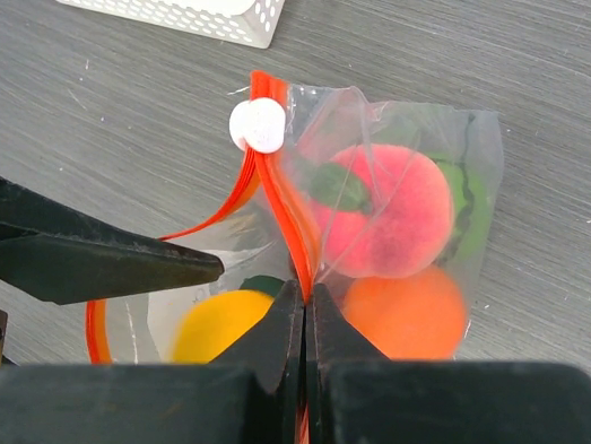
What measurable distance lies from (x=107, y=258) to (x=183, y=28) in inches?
14.87

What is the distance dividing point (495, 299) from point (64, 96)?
49.6 centimetres

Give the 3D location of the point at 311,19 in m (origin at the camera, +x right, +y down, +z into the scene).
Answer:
(0.016, -0.196, 0.436)

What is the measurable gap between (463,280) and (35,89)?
1.668 feet

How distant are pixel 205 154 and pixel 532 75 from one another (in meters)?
0.311

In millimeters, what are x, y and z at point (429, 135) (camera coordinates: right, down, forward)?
(119, -77, 391)

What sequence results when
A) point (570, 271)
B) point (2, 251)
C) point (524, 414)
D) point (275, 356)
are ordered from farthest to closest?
point (570, 271) > point (2, 251) > point (275, 356) > point (524, 414)

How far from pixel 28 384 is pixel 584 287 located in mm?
410

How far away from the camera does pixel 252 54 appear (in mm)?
450

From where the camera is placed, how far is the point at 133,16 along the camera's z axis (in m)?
0.478

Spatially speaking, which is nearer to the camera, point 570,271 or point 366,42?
point 570,271

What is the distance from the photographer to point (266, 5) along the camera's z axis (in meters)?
0.410

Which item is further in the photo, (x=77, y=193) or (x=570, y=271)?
(x=77, y=193)

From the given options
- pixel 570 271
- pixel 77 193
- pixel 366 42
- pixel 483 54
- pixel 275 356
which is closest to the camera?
pixel 275 356

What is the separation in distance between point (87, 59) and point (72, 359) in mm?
330

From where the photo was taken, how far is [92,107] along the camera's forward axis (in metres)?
0.497

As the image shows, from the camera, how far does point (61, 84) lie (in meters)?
0.512

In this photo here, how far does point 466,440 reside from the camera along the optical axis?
30 mm

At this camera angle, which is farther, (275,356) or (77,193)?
(77,193)

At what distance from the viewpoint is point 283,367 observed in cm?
7.8

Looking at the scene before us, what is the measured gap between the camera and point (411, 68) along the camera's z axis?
0.405m

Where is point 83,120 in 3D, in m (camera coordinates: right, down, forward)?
(-0.234, -0.112, 0.499)

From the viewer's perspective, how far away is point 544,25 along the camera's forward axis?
0.377 m
